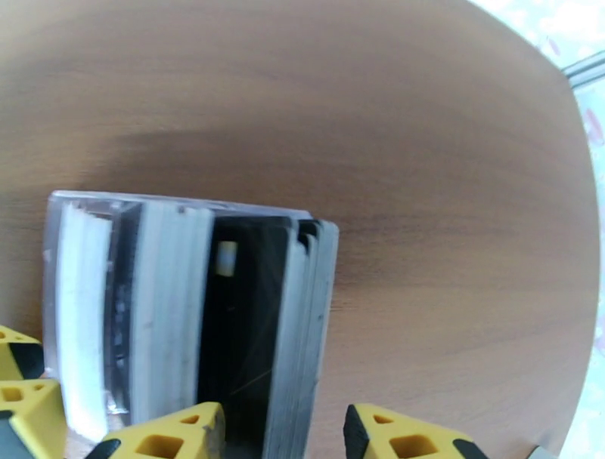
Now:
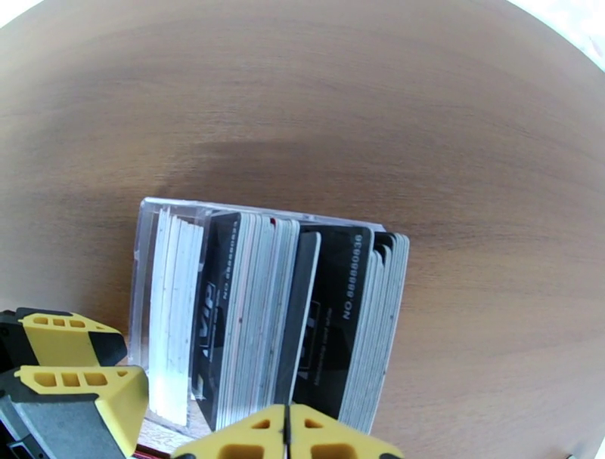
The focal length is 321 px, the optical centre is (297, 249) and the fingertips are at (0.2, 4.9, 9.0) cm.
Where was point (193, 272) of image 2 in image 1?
[100, 272]
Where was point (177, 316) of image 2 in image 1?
[86, 322]
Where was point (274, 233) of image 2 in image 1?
[183, 224]
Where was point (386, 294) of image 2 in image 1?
[312, 291]
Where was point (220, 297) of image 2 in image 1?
[129, 299]
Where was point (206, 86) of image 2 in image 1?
[134, 75]
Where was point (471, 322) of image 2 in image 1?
[421, 321]
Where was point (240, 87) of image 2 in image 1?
[171, 75]
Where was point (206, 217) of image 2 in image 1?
[117, 211]
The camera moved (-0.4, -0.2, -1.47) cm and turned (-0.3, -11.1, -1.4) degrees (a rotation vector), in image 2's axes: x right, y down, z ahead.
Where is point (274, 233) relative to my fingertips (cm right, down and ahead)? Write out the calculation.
In image 1: (183, 224)
Lens distortion: too large to triangulate
Depth ≈ 10.6 cm
Right of the camera = (x − centre x) × depth / focal length = (274 − 297) × 10.6 / 321 = -0.8 cm
Down from the camera = (y − centre y) × depth / focal length = (233 − 249) × 10.6 / 321 = -0.5 cm
Offset = (right, down, depth) − fingertips = (-0.8, -0.5, 10.6) − (0.2, 4.9, 9.0) = (-1.0, -5.4, 1.6) cm
If I closed now, would that point be between the fingertips? no
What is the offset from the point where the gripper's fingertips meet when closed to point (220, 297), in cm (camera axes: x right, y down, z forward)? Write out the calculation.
In image 1: (129, 299)
Lens distortion: too large to triangulate
Depth ≈ 10.6 cm
Right of the camera = (x − centre x) × depth / focal length = (220 − 297) × 10.6 / 321 = -2.5 cm
Down from the camera = (y − centre y) × depth / focal length = (297 − 249) × 10.6 / 321 = 1.6 cm
Offset = (right, down, depth) − fingertips = (-2.5, 1.6, 10.6) − (0.2, 4.9, 9.0) = (-2.7, -3.3, 1.6) cm
If I closed now, would that point be between the fingertips? no
